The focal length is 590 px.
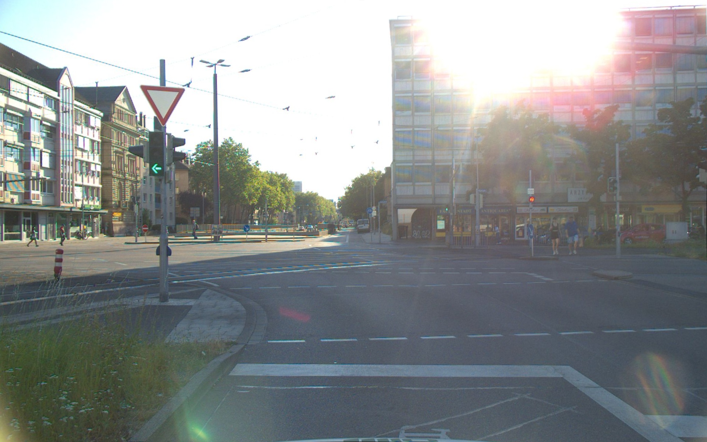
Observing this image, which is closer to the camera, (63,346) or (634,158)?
(63,346)

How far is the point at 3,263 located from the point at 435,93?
51932mm

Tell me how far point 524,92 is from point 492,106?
10.1ft

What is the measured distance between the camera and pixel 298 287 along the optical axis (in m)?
14.2

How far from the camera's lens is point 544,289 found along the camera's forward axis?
1387 centimetres

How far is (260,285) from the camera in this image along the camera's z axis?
14.8 meters

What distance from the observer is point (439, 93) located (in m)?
54.9

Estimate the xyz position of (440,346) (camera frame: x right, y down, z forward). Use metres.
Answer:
(1.03, 1.56, 7.53)

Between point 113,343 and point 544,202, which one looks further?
point 544,202

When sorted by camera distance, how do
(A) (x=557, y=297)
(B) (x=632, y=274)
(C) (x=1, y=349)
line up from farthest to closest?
(B) (x=632, y=274)
(A) (x=557, y=297)
(C) (x=1, y=349)

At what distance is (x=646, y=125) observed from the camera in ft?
176

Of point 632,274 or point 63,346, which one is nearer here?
point 63,346

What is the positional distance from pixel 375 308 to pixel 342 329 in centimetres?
216

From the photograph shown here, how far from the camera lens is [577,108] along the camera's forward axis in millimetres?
54130

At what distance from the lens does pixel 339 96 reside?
18.6 m

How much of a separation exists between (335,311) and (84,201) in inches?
2936

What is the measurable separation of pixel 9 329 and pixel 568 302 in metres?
9.74

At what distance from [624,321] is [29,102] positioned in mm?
67687

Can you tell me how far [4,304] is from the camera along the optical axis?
5462 mm

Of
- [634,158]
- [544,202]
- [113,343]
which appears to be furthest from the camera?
[544,202]

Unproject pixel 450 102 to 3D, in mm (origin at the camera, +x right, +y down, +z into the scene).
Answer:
(8441, -10061, 54922)

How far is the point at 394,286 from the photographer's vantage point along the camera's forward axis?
14.5 m

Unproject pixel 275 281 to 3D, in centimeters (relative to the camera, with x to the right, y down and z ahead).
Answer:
(-220, 161, 1554)
